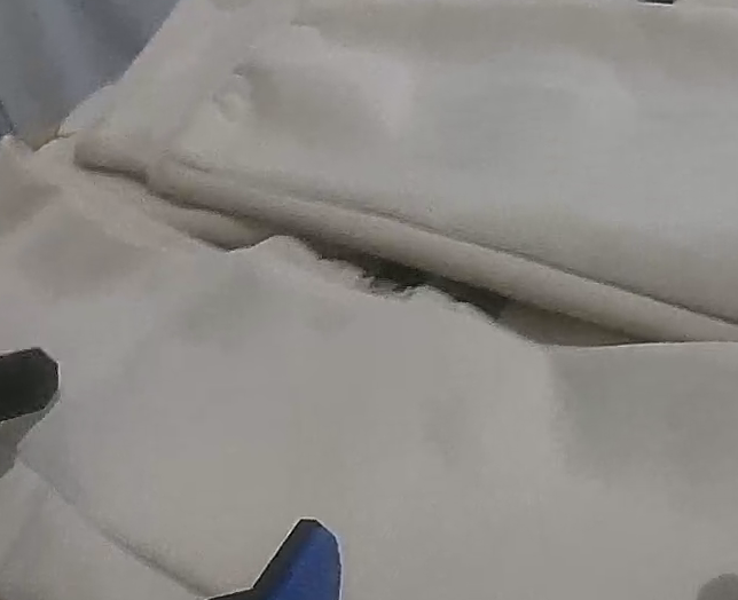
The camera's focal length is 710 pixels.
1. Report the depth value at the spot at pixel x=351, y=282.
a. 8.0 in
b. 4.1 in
a
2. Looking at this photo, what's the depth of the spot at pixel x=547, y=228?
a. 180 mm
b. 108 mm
a
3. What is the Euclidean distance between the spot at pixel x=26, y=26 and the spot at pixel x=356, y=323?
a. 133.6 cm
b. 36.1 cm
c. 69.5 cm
a
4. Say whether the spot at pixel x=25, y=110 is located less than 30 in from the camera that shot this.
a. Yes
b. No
b
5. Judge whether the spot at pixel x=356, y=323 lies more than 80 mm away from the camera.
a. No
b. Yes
b
